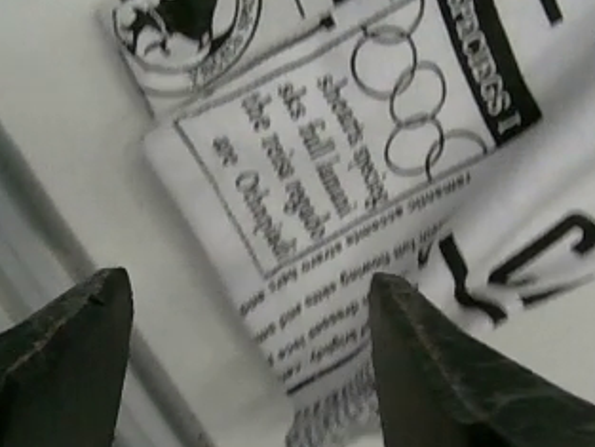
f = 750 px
In this image, the depth of point [101, 312] is roughly 116 mm.
From where the picture was taken, point [238, 259] is about 226 mm away.
Point [164, 404] is at a depth of 252 mm.
